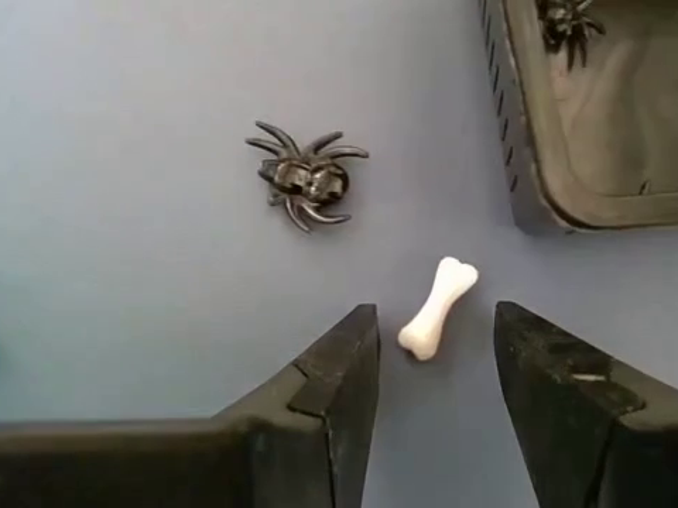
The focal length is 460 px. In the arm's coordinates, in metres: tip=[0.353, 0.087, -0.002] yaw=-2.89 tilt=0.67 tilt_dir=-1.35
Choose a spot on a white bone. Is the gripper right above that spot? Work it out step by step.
White bone: at (441, 309)
Going straight down, the gripper lands at: (433, 332)
Offset right in the picture ~ 0.002 m
Offset up in the picture ~ 0.006 m
Picture right, in the arm's axes = (cos(yaw), sin(yaw)) = (cos(-2.89), sin(-2.89)) = (-0.969, -0.249)
Picture up, in the arm's axes = (-sin(yaw), cos(yaw)) = (0.249, -0.969)
Move = offset right * picture right + offset up * picture up = 0.002 * (-0.969, -0.249) + 0.006 * (0.249, -0.969) = (0.000, -0.006) m
Target = tip + move = (0.353, 0.087) + (0.000, -0.006) = (0.353, 0.081) m
Length of the move = sqrt(0.000**2 + (-0.006)**2) = 0.006 m
Lined up (within 0.02 m)? 0.006 < 0.02, so yes
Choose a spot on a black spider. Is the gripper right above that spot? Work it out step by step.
Black spider: at (304, 174)
Going straight down, the gripper lands at: (433, 332)
Offset right in the picture ~ -0.032 m
Offset up in the picture ~ 0.039 m
Picture right, in the arm's axes = (cos(yaw), sin(yaw)) = (cos(-2.89), sin(-2.89)) = (-0.969, -0.249)
Picture up, in the arm's axes = (-sin(yaw), cos(yaw)) = (0.249, -0.969)
Move = offset right * picture right + offset up * picture up = -0.032 * (-0.969, -0.249) + 0.039 * (0.249, -0.969) = (0.041, -0.030) m
Target = tip + move = (0.353, 0.087) + (0.041, -0.030) = (0.394, 0.057) m
Length of the move = sqrt(0.041**2 + (-0.030)**2) = 0.051 m
Lined up (within 0.02 m)? 0.051 >= 0.02, so no
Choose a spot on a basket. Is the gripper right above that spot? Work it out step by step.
Basket: at (674, 129)
Going straight down, the gripper lands at: (433, 332)
Offset right in the picture ~ 0.069 m
Offset up in the picture ~ 0.056 m
Picture right, in the arm's axes = (cos(yaw), sin(yaw)) = (cos(-2.89), sin(-2.89)) = (-0.969, -0.249)
Picture up, in the arm's axes = (-sin(yaw), cos(yaw)) = (0.249, -0.969)
Move = offset right * picture right + offset up * picture up = 0.069 * (-0.969, -0.249) + 0.056 * (0.249, -0.969) = (-0.053, -0.071) m
Target = tip + move = (0.353, 0.087) + (-0.053, -0.071) = (0.300, 0.016) m
Length of the move = sqrt((-0.053)**2 + (-0.071)**2) = 0.089 m
Lined up (within 0.02 m)? 0.089 >= 0.02, so no
